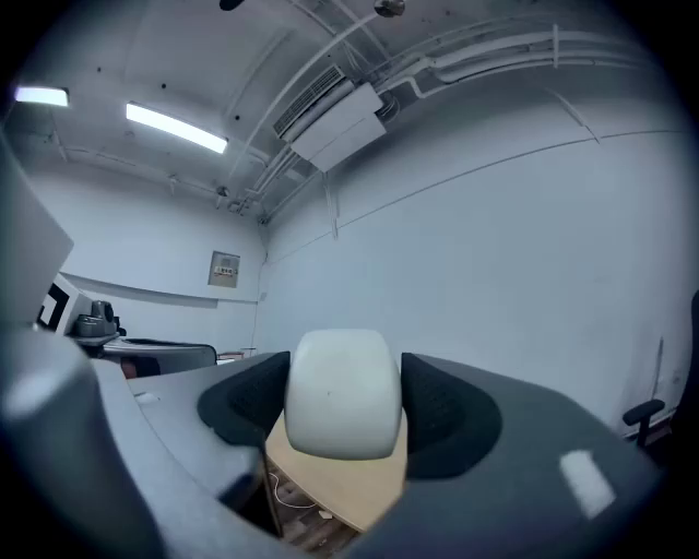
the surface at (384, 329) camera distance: 4 feet
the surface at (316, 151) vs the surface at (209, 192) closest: the surface at (316, 151)
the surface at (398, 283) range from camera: 4 feet
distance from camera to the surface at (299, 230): 7 feet
